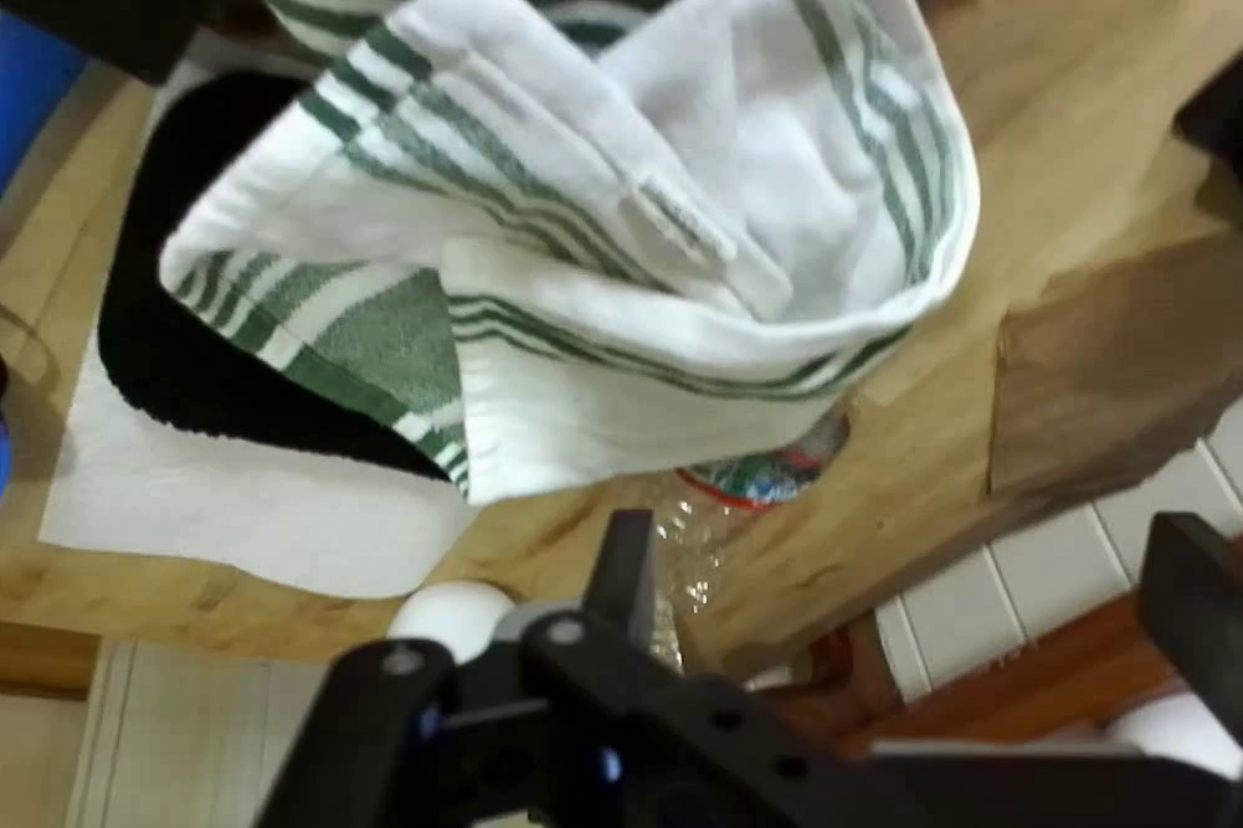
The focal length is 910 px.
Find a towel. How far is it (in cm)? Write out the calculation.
Location: (575, 256)
Endpoints: (163, 252), (967, 252)
Span in pixels = 967 - 163 = 804 px
Real span ~ 22.3 cm
Depth = focal length * real span / span in pixels = 910 * 22.3 / 804 = 25.2 cm
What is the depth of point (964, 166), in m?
0.268
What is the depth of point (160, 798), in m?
1.446
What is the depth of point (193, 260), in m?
0.246
